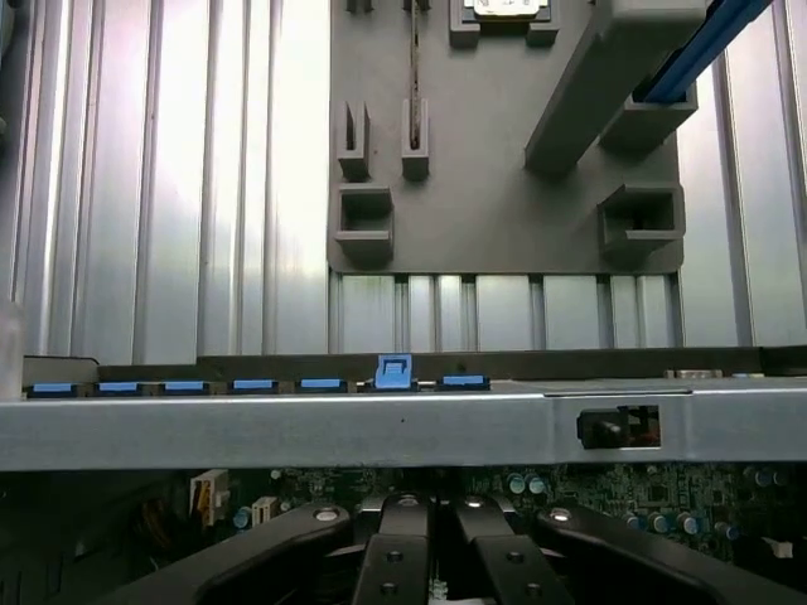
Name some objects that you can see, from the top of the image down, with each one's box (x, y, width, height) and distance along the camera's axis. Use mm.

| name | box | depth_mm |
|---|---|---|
| gray plastic block | [525, 0, 182, 176] | 173 |
| blue plastic clip | [639, 0, 133, 105] | 204 |
| gray plastic block | [446, 0, 34, 49] | 304 |
| gray plastic block | [600, 84, 99, 71] | 280 |
| gray plastic block | [401, 98, 29, 84] | 284 |
| gray plastic block | [337, 102, 34, 80] | 289 |
| gray plastic block | [599, 183, 86, 85] | 283 |
| gray plastic block | [334, 184, 59, 86] | 261 |
| blue plastic clip | [373, 354, 39, 37] | 156 |
| blue plastic clip | [438, 374, 53, 17] | 142 |
| blue plastic clip | [298, 378, 49, 14] | 144 |
| blue plastic clip | [232, 379, 44, 12] | 146 |
| blue plastic clip | [163, 381, 43, 11] | 147 |
| blue plastic clip | [97, 382, 42, 13] | 147 |
| blue plastic clip | [30, 383, 44, 13] | 146 |
| green circuit board | [231, 464, 567, 96] | 257 |
| white connector | [190, 469, 39, 58] | 246 |
| white connector | [251, 497, 28, 30] | 256 |

